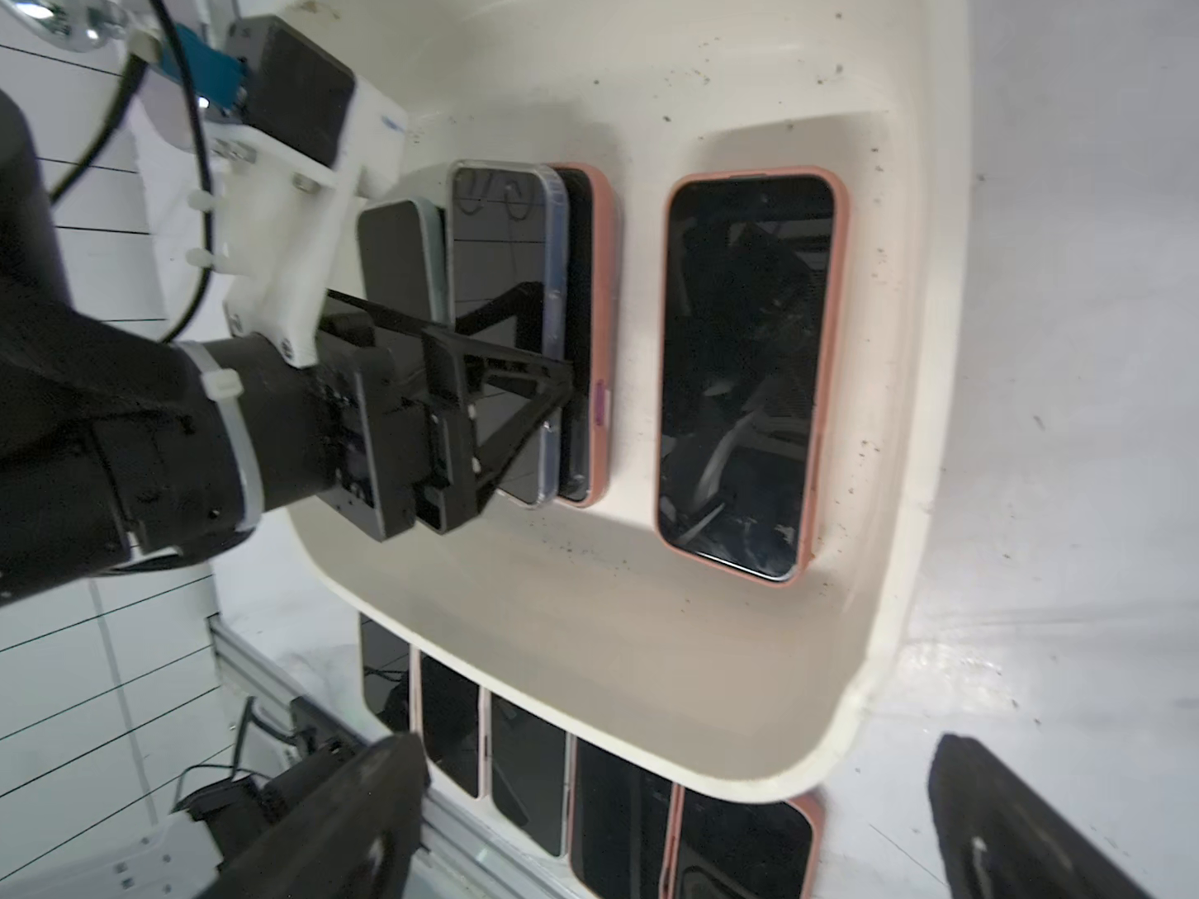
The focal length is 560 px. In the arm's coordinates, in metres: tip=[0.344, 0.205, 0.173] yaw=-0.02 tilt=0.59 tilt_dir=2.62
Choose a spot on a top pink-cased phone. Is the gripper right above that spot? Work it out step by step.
Top pink-cased phone: at (789, 171)
Going straight down, the gripper lands at: (872, 526)
Offset right in the picture ≈ -0.032 m
Offset up in the picture ≈ 0.122 m
Picture right, in the arm's axes = (cos(yaw), sin(yaw)) = (cos(-0.02), sin(-0.02)) = (1.000, -0.020)
Picture up, in the arm's axes = (-sin(yaw), cos(yaw)) = (0.020, 1.000)
Move = offset right · picture right + offset up · picture up = -0.032 · (1.000, -0.020) + 0.122 · (0.020, 1.000) = (-0.030, 0.123) m
New position = tip + move = (0.344, 0.205) + (-0.030, 0.123) = (0.314, 0.328) m
Distance to move = √((-0.030)² + 0.123²) = 0.127 m
Lined up (within 0.02 m)? 0.127 ≥ 0.02, so no
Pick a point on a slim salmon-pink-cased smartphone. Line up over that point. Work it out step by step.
Slim salmon-pink-cased smartphone: at (591, 201)
Going straight down, the gripper lands at: (872, 526)
Offset right in the picture ≈ -0.120 m
Offset up in the picture ≈ 0.121 m
Picture right, in the arm's axes = (cos(yaw), sin(yaw)) = (cos(-0.02), sin(-0.02)) = (1.000, -0.020)
Picture up, in the arm's axes = (-sin(yaw), cos(yaw)) = (0.020, 1.000)
Move = offset right · picture right + offset up · picture up = -0.120 · (1.000, -0.020) + 0.121 · (0.020, 1.000) = (-0.118, 0.123) m
New position = tip + move = (0.344, 0.205) + (-0.118, 0.123) = (0.226, 0.328) m
Distance to move = √((-0.118)² + 0.123²) = 0.170 m
Lined up before moving (within 0.02 m)? 0.170 ≥ 0.02, so no
